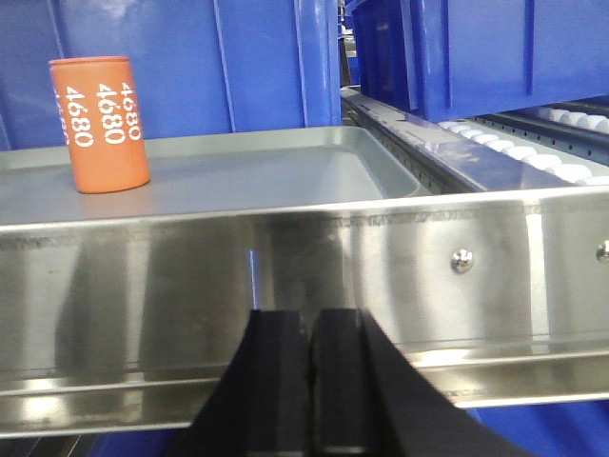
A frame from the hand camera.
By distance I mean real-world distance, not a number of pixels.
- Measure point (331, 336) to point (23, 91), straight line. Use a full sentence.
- The actual distance between point (331, 336) and point (23, 91) is close to 431mm.
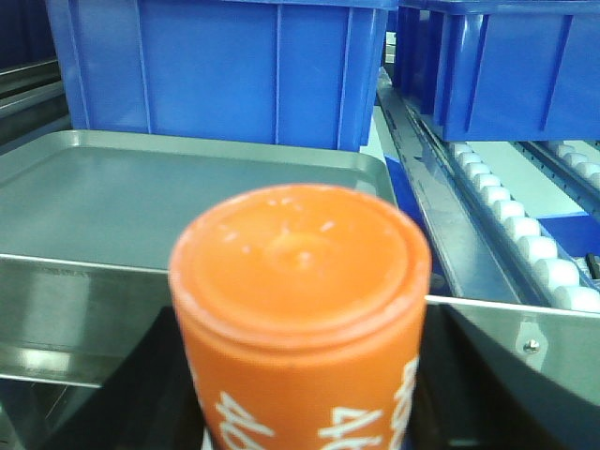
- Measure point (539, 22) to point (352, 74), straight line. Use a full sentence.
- The actual distance between point (539, 22) and point (352, 74) is close to 246mm.
